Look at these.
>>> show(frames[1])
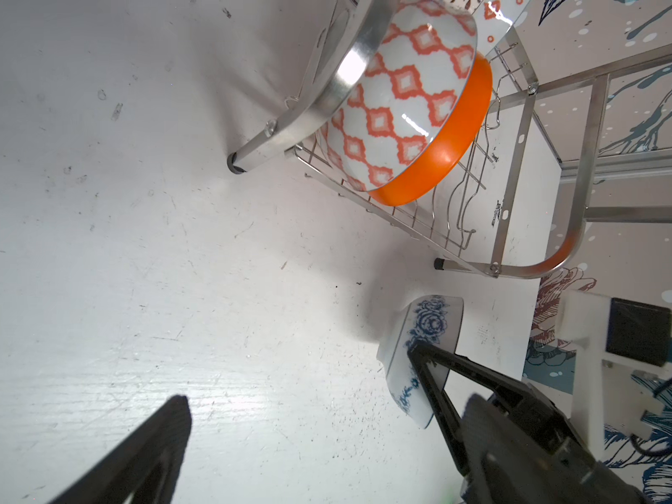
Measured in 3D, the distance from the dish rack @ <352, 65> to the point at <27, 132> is 184 millimetres.
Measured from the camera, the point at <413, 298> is 389 millimetres away.
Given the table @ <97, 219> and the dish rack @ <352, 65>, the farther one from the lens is the table.
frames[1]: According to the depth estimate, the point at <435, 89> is 141 millimetres from the camera.
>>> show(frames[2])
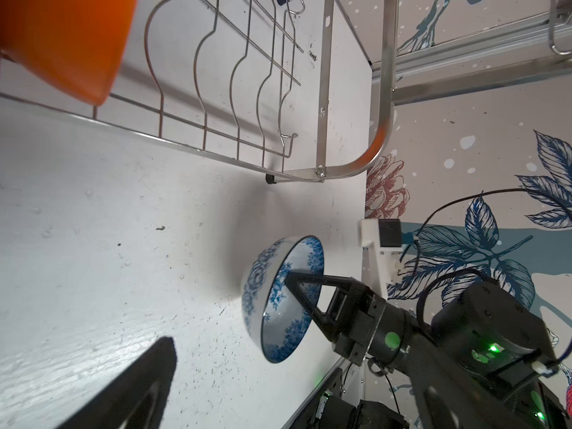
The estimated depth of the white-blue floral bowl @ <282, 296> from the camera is 291 millimetres.
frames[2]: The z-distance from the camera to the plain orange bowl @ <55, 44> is 66 millimetres.
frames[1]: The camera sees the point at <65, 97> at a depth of 159 millimetres.
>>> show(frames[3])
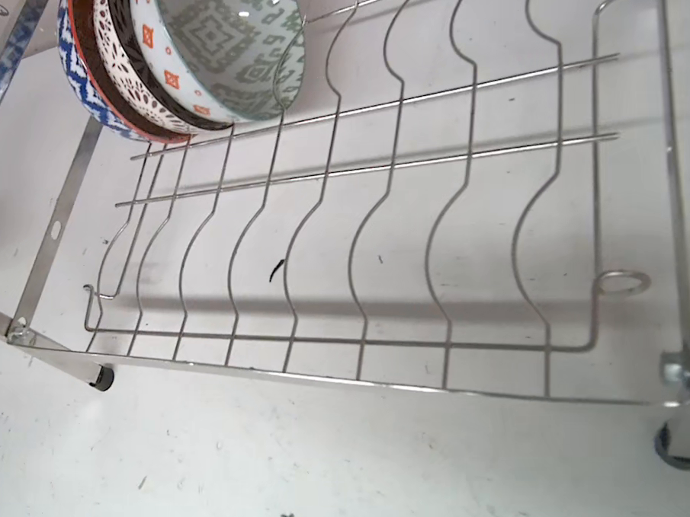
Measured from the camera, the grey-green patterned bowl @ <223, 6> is 329 millimetres away.
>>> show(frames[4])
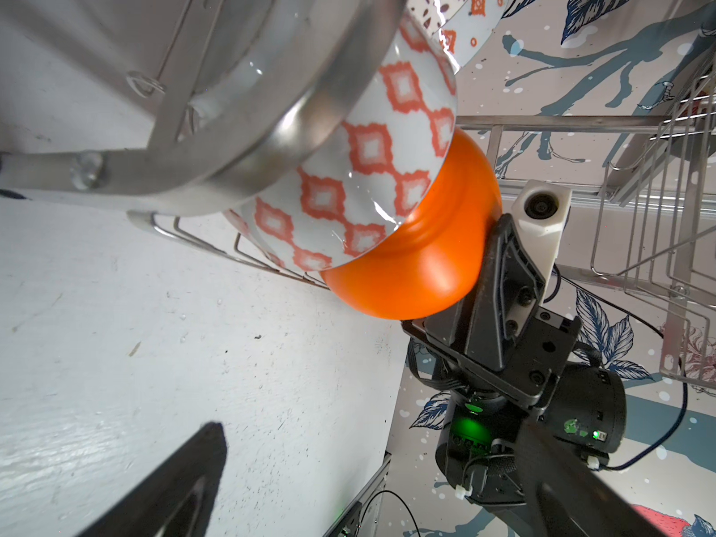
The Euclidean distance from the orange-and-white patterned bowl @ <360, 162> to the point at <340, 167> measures 6 millimetres.
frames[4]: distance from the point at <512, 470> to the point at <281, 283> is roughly 249 millimetres
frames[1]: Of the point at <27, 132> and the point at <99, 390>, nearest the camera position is the point at <27, 132>.
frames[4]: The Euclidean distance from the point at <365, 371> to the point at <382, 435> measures 268 millimetres.
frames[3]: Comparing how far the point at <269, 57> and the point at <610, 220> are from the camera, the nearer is the point at <610, 220>.
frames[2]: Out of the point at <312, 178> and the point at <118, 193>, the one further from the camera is the point at <312, 178>.
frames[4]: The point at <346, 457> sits 518 millimetres from the camera.
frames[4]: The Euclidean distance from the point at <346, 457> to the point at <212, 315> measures 408 millimetres.
